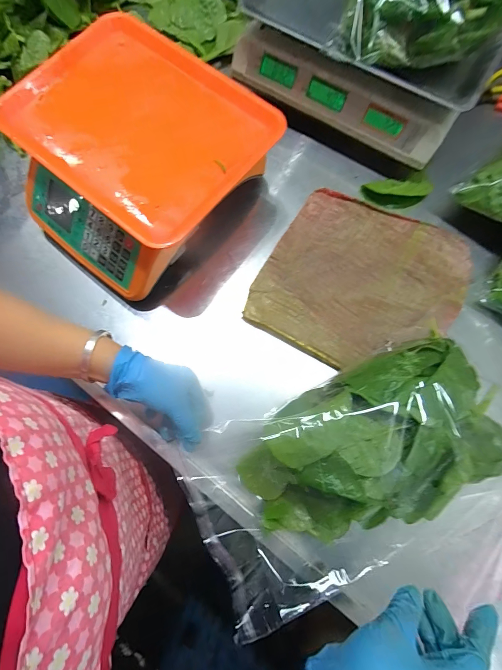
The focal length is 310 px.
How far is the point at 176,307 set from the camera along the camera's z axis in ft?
1.488

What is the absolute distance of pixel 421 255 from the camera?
50.1 centimetres

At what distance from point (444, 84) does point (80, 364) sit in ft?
1.892

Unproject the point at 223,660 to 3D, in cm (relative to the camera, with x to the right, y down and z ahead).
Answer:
(-7.2, 81.2, 71.6)

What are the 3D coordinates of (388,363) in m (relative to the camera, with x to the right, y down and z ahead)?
(0.154, 0.036, 0.379)

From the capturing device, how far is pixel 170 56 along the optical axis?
0.428 metres

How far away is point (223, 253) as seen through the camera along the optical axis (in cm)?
49.3

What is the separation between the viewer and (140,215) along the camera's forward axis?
0.364 metres

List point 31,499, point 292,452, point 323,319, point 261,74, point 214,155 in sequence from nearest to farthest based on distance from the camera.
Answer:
point 31,499 → point 292,452 → point 214,155 → point 323,319 → point 261,74

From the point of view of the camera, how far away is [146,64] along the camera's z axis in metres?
0.426

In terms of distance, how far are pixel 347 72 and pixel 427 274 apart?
0.976 ft

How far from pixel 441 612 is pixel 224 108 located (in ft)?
1.912

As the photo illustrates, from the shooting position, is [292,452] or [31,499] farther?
[292,452]

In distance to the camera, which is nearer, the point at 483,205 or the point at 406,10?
the point at 406,10

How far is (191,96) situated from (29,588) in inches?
19.90

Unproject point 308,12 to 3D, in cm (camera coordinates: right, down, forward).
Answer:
(7.7, -46.0, 49.5)

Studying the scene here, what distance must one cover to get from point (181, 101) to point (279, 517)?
0.524 metres

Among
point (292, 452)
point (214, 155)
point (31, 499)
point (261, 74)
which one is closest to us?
point (31, 499)

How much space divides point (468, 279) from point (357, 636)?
468 mm

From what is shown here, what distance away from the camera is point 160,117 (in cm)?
41.0

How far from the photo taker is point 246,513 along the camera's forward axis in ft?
1.195

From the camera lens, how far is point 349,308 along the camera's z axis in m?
0.475
